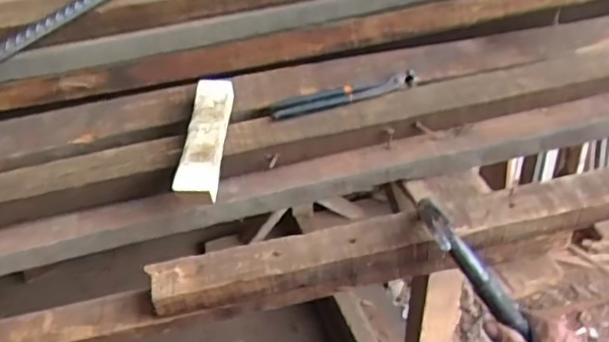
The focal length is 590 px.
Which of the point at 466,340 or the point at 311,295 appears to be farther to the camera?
the point at 466,340

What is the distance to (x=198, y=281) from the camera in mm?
644

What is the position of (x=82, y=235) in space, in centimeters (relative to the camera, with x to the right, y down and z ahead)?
(-28.2, 8.2, 74.6)

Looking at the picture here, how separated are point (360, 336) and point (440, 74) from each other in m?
0.775

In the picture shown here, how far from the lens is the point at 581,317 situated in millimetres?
1441

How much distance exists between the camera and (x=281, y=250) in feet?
2.178

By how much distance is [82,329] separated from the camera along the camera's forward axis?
657mm

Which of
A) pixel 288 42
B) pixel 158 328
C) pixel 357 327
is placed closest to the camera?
pixel 158 328

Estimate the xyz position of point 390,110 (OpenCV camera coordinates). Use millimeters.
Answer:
(115, -81, 792)

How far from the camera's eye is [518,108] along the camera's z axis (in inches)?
30.96

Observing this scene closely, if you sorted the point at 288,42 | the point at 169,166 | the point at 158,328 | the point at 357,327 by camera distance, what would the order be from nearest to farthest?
1. the point at 158,328
2. the point at 169,166
3. the point at 288,42
4. the point at 357,327

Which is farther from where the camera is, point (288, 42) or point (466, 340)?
point (466, 340)

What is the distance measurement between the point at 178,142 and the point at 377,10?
362 millimetres

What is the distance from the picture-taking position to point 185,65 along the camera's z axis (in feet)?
2.810

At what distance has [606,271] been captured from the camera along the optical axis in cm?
148.9

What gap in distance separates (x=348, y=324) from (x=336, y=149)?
729 millimetres

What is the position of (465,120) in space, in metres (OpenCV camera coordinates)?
(0.215, -0.068, 0.786)

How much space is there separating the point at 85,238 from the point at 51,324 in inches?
4.79

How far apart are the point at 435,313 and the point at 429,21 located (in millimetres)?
438

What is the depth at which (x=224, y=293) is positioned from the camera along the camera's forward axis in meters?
0.646

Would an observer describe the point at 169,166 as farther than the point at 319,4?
No

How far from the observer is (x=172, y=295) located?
0.638 metres

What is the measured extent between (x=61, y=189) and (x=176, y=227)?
0.148 m
